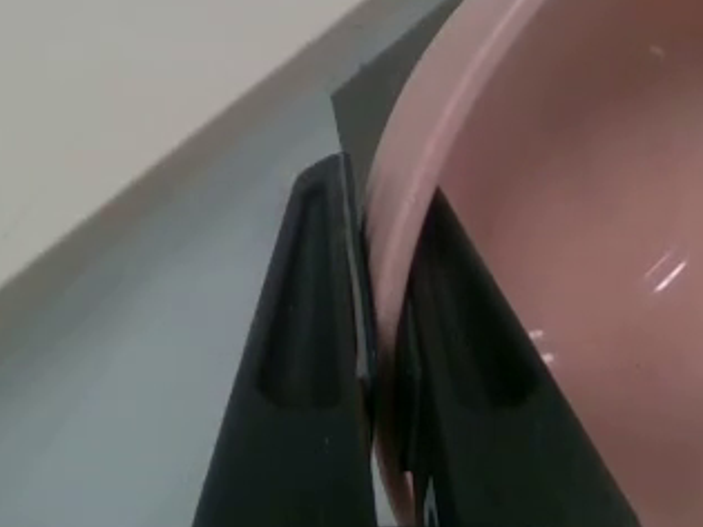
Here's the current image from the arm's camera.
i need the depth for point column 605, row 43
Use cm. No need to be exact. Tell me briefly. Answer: The distance between the lens and point column 605, row 43 is 13 cm.
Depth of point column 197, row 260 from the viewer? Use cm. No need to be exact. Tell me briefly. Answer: From the viewpoint of this photo, point column 197, row 260 is 35 cm away.
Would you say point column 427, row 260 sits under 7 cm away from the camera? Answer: no
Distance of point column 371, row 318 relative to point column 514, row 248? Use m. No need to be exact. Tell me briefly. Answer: Between point column 514, row 248 and point column 371, row 318, the distance is 0.07 m.
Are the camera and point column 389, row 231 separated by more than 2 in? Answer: yes
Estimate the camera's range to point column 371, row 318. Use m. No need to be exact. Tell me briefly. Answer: The depth of point column 371, row 318 is 0.09 m.
